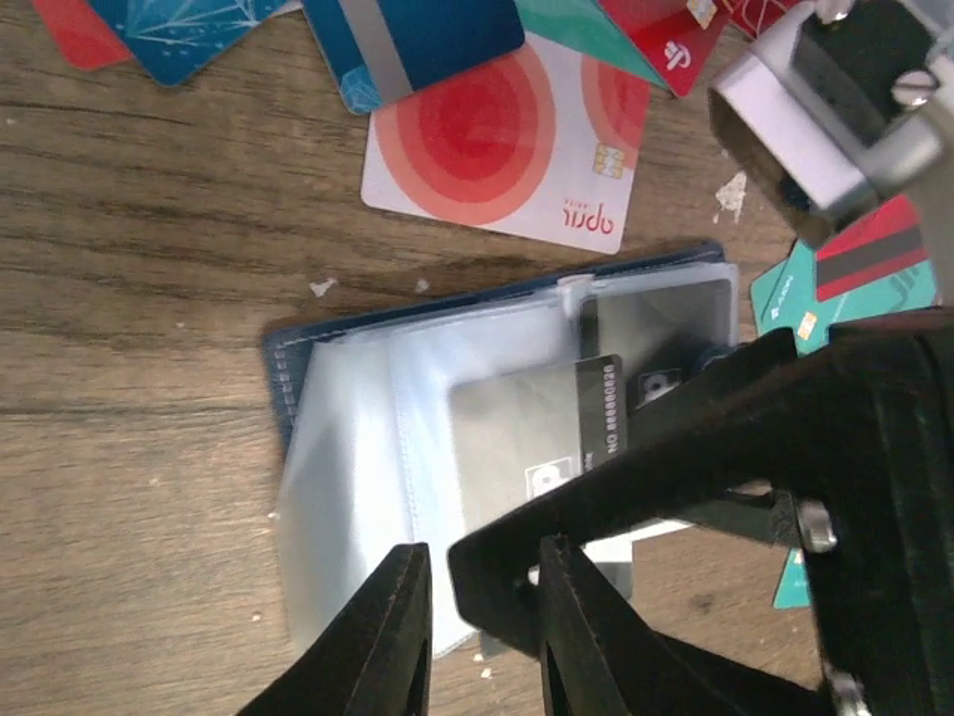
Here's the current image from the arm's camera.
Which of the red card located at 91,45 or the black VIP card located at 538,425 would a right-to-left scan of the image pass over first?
the black VIP card
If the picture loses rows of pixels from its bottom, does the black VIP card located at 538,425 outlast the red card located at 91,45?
no
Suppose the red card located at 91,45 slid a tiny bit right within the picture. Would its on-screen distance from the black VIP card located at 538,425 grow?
no
